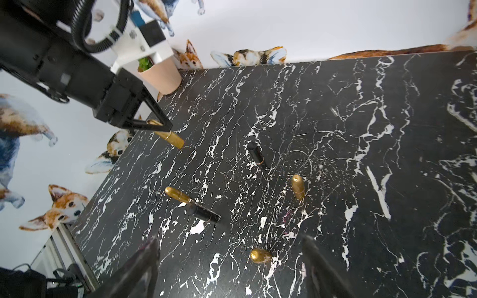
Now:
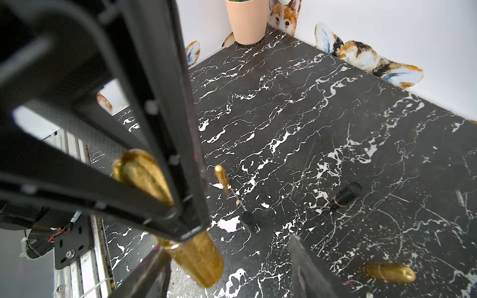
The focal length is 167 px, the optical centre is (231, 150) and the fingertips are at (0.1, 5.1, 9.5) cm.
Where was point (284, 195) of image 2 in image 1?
[228, 181]
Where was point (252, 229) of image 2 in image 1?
[214, 219]
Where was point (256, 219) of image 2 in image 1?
[215, 210]
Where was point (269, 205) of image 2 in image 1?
[221, 194]
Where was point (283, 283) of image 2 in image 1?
[247, 243]
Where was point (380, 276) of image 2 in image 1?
[302, 194]
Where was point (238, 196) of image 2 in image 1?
[198, 202]
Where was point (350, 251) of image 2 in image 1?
[282, 190]
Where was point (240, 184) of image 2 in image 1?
[197, 193]
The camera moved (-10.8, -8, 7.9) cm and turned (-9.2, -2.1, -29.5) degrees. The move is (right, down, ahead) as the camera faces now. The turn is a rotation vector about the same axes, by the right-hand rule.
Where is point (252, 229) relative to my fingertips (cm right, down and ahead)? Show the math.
In image 1: (214, 219)
Lens distortion: small
Without the rotation = (214, 219) rotated by (9.2, 2.1, 29.5) degrees = (197, 175)
Disparity in x = 197 − 252 = -55 px
Pixels from centre = 197 − 231 = -34 px
Depth = (focal length × move right − pixels from centre × move ahead) / disparity = (167 × (-10.8) − (-34) × 7.9) / (-55) = (-1803.6 − (-268.6)) / (-55) = -1535 / (-55) = 27.9 cm
Right of the camera ≈ 3.6 cm
Down from the camera ≈ 12.2 cm
From the fingertips = (right, down, depth) − fingertips = (3.6, 12.2, 27.9) − (0.1, 5.1, 9.5) = (3.5, 7.1, 18.4) cm
Between the fingers? no
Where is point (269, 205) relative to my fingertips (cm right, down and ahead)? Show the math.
In image 1: (221, 194)
Lens distortion: small
Without the rotation = (221, 194) rotated by (9.2, 2.1, 29.5) degrees = (214, 159)
Disparity in x = 214 − 269 = -55 px
Pixels from centre = 214 − 231 = -17 px
Depth = (focal length × move right − pixels from centre × move ahead) / disparity = (167 × (-10.8) − (-17) × 7.9) / (-55) = (-1803.6 − (-134.3)) / (-55) = -1669.3 / (-55) = 30.4 cm
Right of the camera ≈ 6.9 cm
Down from the camera ≈ 9.3 cm
From the fingertips = (right, down, depth) − fingertips = (6.9, 9.3, 30.4) − (0.1, 5.1, 9.5) = (6.8, 4.2, 20.9) cm
Between the fingers? no
